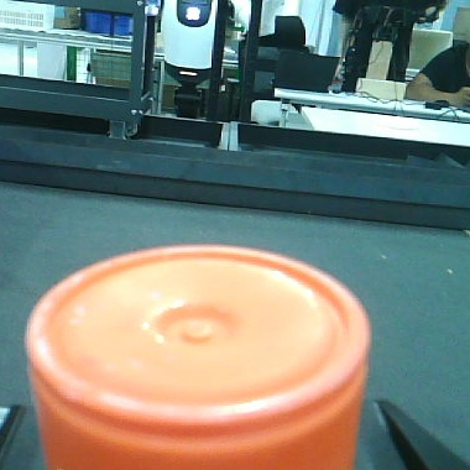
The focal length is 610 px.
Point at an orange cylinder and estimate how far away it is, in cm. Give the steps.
Pixel: (198, 371)
Edges: (38, 419), (358, 419)
Size in pixels = 358 - 38 = 320 px
Real size ~ 4.4 cm
Depth = focal length * real size / size in pixels = 610 * 4.4 / 320 = 8.4 cm
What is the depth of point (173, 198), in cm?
113.1
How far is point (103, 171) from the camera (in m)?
1.126
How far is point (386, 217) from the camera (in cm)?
112.1
